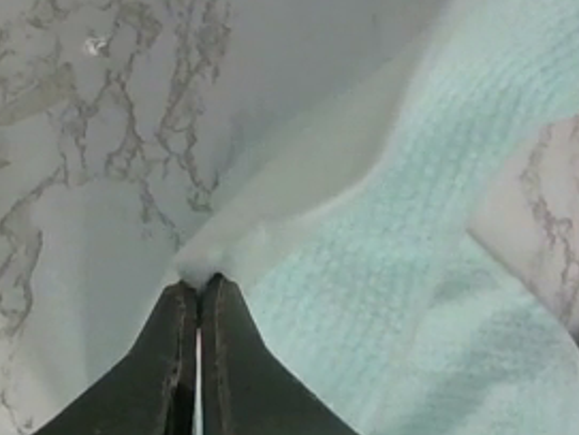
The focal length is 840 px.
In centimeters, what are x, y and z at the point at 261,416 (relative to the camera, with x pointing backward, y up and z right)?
(-8.8, -2.1, -0.3)

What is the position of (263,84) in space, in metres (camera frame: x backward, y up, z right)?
(-0.264, 0.042, -0.009)

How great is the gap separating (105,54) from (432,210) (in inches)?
4.06

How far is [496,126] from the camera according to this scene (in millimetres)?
232

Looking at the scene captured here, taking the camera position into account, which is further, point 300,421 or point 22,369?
point 22,369

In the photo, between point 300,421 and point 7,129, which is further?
point 7,129

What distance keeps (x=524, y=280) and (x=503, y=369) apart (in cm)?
3.6

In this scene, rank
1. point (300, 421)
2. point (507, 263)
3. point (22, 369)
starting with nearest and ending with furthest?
point (300, 421) < point (22, 369) < point (507, 263)

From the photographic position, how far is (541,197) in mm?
331

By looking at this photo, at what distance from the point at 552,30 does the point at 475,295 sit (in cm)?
12.1

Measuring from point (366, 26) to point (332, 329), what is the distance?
10.1cm

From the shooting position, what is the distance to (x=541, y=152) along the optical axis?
325 mm

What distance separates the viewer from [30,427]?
25.6 cm

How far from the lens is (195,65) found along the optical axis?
251 mm

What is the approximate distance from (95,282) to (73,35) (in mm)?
75

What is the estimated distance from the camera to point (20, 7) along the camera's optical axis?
223 mm

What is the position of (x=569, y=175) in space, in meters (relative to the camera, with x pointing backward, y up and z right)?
(-0.335, 0.016, 0.107)

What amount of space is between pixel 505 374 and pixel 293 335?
12.4 cm

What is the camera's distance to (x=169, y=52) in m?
0.247

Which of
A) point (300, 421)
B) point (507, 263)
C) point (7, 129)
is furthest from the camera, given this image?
point (507, 263)

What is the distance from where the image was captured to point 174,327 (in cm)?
11.8

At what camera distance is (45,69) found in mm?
231
